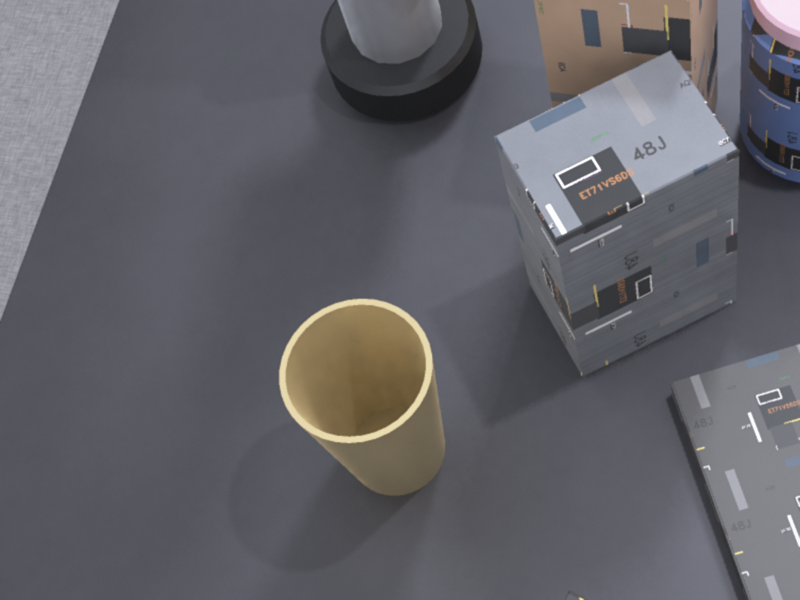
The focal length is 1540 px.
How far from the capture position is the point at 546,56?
0.752 metres

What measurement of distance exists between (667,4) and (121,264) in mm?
373

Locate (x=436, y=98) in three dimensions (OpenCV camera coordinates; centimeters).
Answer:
(2.1, -11.7, 89.7)

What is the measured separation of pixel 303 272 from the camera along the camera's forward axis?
2.891ft

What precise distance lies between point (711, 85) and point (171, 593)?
396 mm

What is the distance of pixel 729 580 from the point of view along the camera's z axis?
76.0 cm

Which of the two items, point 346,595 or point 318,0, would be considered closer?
point 346,595

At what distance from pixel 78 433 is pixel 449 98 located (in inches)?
11.30

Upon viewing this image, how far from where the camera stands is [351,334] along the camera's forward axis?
76.5cm

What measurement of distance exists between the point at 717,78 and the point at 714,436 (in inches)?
8.33

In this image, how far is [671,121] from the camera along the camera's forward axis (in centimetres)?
70.0

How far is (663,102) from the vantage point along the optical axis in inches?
27.76

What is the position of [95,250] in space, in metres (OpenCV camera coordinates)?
(-0.180, -0.029, 0.914)

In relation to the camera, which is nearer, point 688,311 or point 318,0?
point 688,311

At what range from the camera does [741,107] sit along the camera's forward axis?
2.755ft

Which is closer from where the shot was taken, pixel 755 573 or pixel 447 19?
pixel 755 573

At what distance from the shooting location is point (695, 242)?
0.745 m
